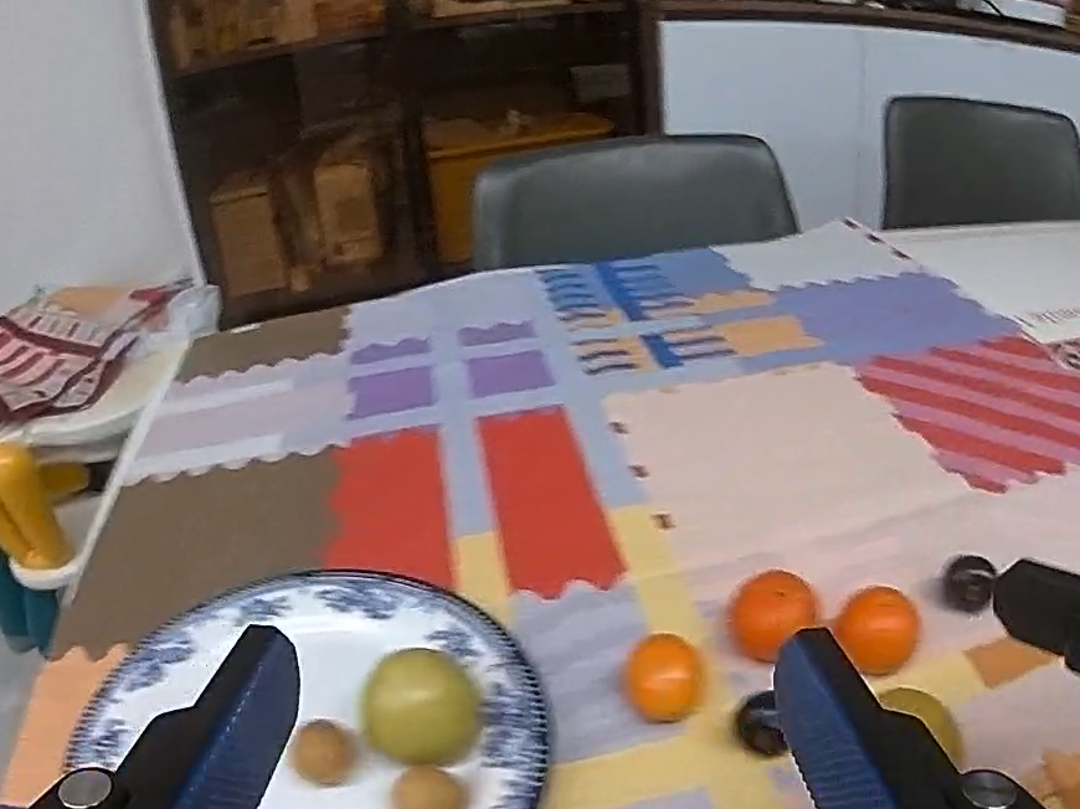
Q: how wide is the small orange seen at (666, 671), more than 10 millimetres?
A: yep
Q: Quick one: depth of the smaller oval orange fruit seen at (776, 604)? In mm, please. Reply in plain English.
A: The smaller oval orange fruit seen at (776, 604) is at a depth of 311 millimetres.
